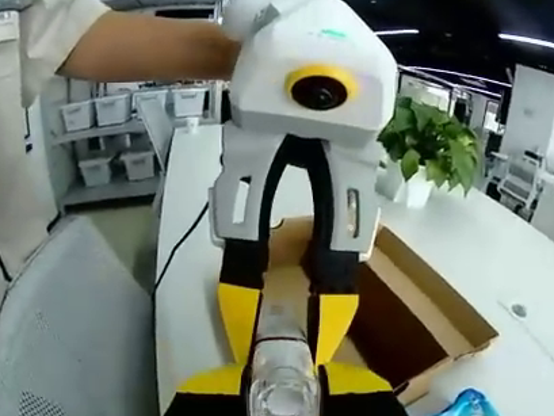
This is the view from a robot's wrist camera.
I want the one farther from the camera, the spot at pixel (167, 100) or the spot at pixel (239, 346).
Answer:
the spot at pixel (167, 100)
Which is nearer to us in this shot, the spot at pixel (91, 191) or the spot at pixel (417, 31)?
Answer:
the spot at pixel (91, 191)
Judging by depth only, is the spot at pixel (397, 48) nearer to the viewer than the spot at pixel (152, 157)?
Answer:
nope
